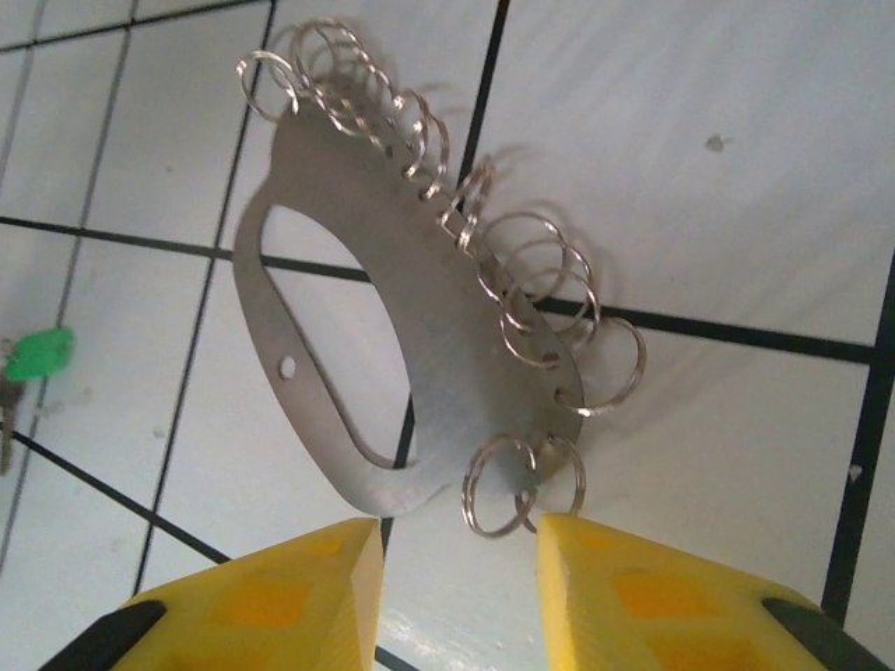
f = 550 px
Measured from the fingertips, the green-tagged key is 24.3cm away.
